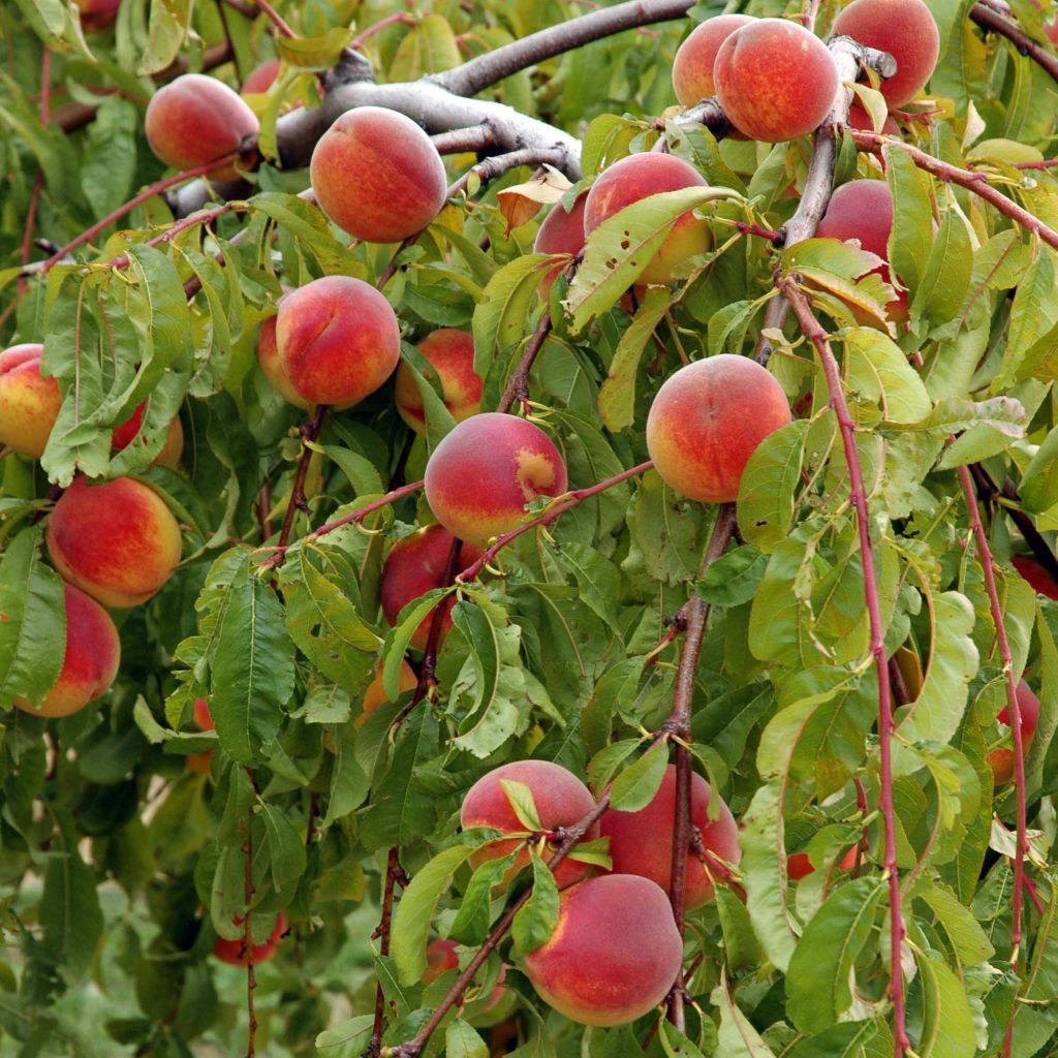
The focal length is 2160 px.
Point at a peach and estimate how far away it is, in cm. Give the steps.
Pixel: (608, 953)
Endpoints: (561, 1012), (658, 887)
Span in the image = √((658 − 561)² + (1012 − 887)²) = 158 px
Real span ≈ 7.3 cm
Distance from the camera = focal length × real span ÷ span in the image = 2160 × 7.3 ÷ 158 = 99.8 cm
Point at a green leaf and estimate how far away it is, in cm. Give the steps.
Pixel: (831, 955)
Endpoints: (800, 1029), (864, 878)
Span in the image = √((864 − 800)² + (1029 − 878)²) = 164 px
Real span ≈ 6.7 cm
Distance from the camera = focal length × real span ÷ span in the image = 2160 × 6.7 ÷ 164 = 88.2 cm
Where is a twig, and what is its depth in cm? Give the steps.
Pixel: (549, 517)
Endpoints: (456, 578), (649, 459)
Span in the image = √((649 − 456)² + (578 − 459)²) = 227 px
Real span ≈ 11.5 cm
Distance from the camera = focal length × real span ÷ span in the image = 2160 × 11.5 ÷ 227 = 109.4 cm
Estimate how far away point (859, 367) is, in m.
1.017
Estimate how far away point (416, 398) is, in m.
1.368
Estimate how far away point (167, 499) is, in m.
1.390
